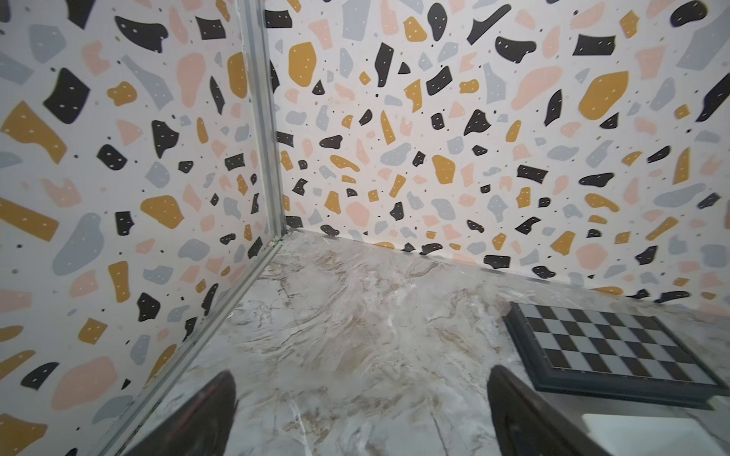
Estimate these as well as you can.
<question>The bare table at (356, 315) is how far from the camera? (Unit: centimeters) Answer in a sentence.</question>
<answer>From the viewpoint of this photo, the bare table at (356, 315) is 43.6 centimeters away.</answer>
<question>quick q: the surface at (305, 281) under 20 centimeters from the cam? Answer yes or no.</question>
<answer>No</answer>
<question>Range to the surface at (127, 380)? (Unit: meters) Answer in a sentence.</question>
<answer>Seen from the camera, the surface at (127, 380) lies at a depth of 0.343 meters.</answer>
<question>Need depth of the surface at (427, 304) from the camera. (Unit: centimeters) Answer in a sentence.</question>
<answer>Measured from the camera, the surface at (427, 304) is 46.8 centimeters away.</answer>
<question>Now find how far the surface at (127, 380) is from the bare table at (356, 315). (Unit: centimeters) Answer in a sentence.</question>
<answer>As the crow flies, the bare table at (356, 315) to the surface at (127, 380) is 32.3 centimeters.</answer>
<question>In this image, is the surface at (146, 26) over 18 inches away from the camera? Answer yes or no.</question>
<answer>No</answer>
